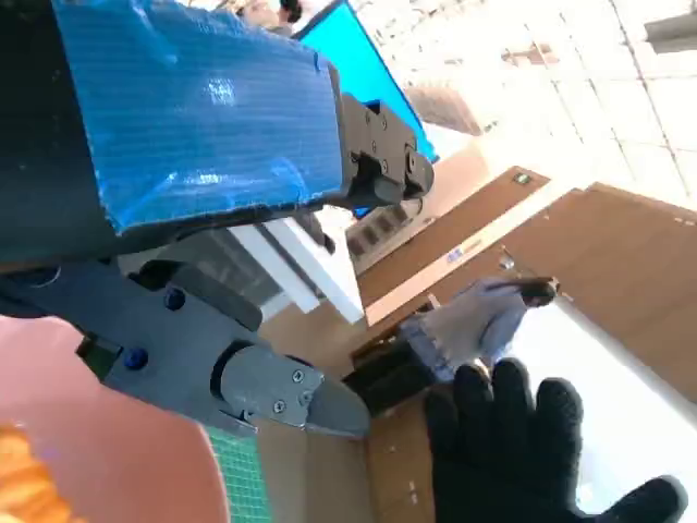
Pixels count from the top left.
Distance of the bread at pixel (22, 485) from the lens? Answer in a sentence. The bread at pixel (22, 485) sits about 22.7 cm away.
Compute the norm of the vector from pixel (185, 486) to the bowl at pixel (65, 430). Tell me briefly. Just about 8.5 cm.
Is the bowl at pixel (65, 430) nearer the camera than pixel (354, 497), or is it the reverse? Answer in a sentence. The bowl at pixel (65, 430) is closer to the camera.
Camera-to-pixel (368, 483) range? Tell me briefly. Depth: 246.0 cm.
